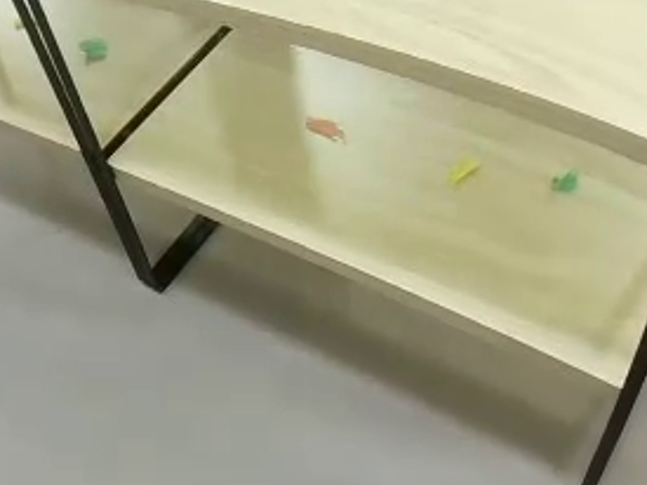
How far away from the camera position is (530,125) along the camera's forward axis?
1.963 ft

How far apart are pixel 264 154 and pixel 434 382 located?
220 millimetres

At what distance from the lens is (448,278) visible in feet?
1.708

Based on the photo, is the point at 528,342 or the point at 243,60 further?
the point at 243,60

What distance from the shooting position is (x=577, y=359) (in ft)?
1.559

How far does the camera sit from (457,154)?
1.925 feet

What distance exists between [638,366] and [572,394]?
0.184m

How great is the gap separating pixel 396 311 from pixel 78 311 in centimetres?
27.9

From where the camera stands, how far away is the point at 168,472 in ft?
2.054

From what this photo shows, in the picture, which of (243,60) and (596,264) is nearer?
(596,264)

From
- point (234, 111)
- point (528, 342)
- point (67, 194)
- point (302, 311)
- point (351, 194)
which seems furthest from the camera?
point (67, 194)

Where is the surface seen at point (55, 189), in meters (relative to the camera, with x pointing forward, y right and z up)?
(0.830, -0.269, 0.056)

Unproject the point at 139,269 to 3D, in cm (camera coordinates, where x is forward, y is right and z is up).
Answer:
(71.8, -15.7, -2.3)

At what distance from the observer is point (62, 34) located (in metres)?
0.728

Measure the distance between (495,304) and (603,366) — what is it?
0.247 feet

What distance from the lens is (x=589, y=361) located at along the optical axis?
473mm

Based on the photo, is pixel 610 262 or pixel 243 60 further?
pixel 243 60

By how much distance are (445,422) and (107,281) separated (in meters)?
0.327

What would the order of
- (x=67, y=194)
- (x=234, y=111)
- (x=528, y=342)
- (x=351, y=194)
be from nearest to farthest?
(x=528, y=342) < (x=351, y=194) < (x=234, y=111) < (x=67, y=194)

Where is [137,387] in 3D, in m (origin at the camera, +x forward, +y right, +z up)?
(0.676, -0.151, -0.118)

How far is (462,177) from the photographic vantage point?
57.2cm

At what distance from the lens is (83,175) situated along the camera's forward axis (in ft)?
2.748

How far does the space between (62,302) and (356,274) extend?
0.327m
